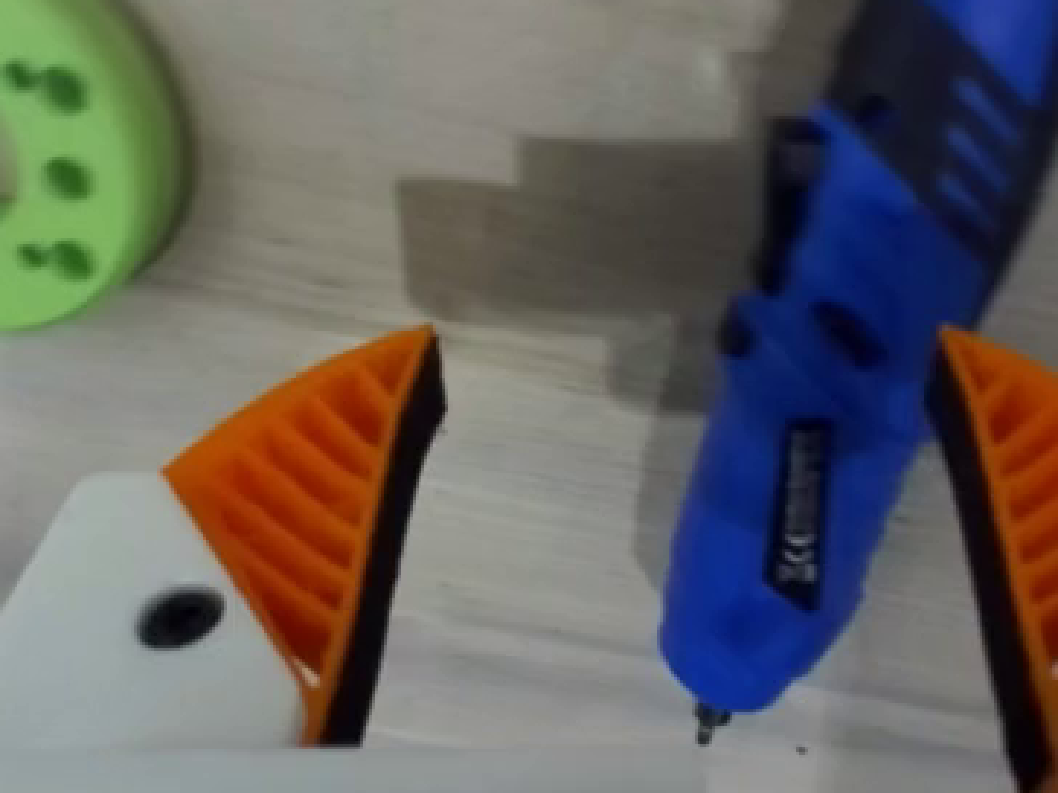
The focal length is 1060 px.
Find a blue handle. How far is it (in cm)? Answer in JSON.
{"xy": [908, 172], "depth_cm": 19.4}
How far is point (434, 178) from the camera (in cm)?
24.2
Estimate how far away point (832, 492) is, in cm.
22.4
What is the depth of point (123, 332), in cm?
26.4
